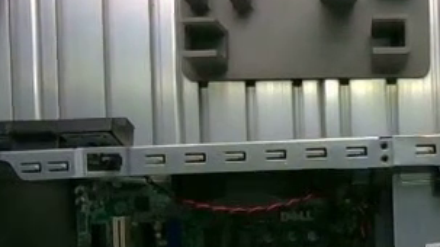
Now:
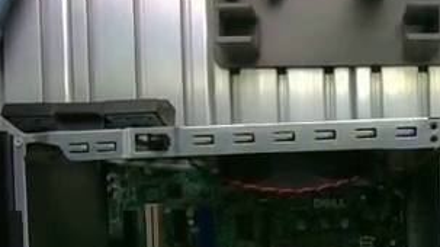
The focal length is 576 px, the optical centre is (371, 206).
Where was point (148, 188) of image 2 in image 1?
[117, 201]
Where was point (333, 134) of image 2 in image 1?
[283, 154]
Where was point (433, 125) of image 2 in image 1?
[383, 145]
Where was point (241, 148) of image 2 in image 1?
[192, 168]
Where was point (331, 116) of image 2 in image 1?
[298, 129]
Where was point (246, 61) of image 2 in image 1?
[213, 74]
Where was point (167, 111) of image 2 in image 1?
[124, 129]
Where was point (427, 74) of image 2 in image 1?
[396, 87]
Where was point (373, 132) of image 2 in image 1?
[324, 152]
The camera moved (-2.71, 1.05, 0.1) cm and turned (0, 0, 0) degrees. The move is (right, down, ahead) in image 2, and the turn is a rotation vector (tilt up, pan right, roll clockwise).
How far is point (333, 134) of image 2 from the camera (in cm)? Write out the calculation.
Same point in image 1: (283, 154)
Lens distortion: small
Without the rotation = (283, 154) rotated by (0, 0, 0) degrees = (283, 154)
Disparity in x = 283 - 333 = -50 px
Pixels from centre = 283 - 371 = -88 px
Depth = (focal length × move right - pixels from centre × move ahead) / disparity = (576 × (-2.71) - (-88) × 0.1) / (-50) = (-1560.96 - (-8.8)) / (-50) = -1552.16 / (-50) = 31.0 cm
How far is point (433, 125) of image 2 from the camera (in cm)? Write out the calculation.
Same point in image 1: (383, 145)
Lens distortion: small
Without the rotation = (383, 145) rotated by (0, 0, 0) degrees = (383, 145)
Disparity in x = 383 - 433 = -50 px
Pixels from centre = 383 - 371 = 12 px
Depth = (focal length × move right - pixels from centre × move ahead) / disparity = (576 × (-2.71) - 12 × 0.1) / (-50) = (-1560.96 - 1.2) / (-50) = -1562.16 / (-50) = 31.2 cm
